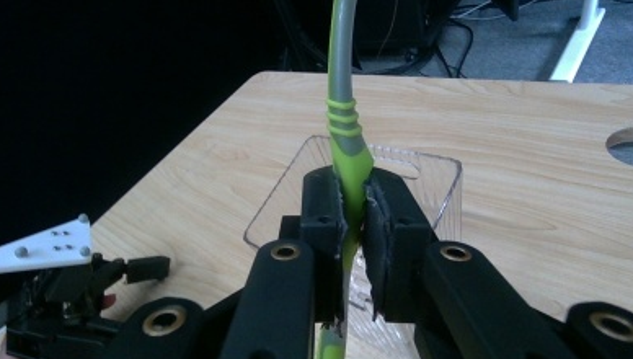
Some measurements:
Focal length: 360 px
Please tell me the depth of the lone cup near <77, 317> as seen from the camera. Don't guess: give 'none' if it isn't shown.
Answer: none
Find the box. Give the pixel, then the depth in cm. Don't guess: give 'none' if it isn't shown.
Answer: <426, 183>, 22.1 cm
Is there a toothbrush in view? (Y/N)
Answer: Y.
